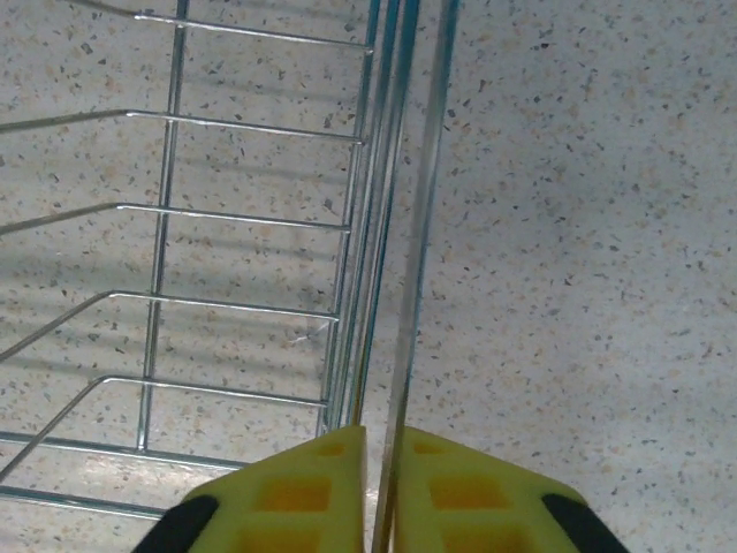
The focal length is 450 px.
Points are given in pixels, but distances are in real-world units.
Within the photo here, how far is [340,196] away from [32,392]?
0.151m

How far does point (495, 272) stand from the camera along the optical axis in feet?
0.584

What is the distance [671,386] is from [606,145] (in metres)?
0.100

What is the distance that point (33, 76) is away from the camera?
17.4cm

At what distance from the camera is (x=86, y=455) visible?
18.7 cm

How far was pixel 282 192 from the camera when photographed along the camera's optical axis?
177 mm

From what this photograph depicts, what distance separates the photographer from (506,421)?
0.183 metres

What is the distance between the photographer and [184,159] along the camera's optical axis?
0.578 feet

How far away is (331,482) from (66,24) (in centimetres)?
20.0

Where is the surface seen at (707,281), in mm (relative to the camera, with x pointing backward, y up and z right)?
(-177, 0, 134)

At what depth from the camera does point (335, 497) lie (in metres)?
0.064

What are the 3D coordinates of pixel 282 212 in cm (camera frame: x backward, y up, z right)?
(-17.7, 2.7, -3.4)

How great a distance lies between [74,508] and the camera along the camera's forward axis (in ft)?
0.618

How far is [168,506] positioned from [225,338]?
77 mm

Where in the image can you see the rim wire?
[405, 300]
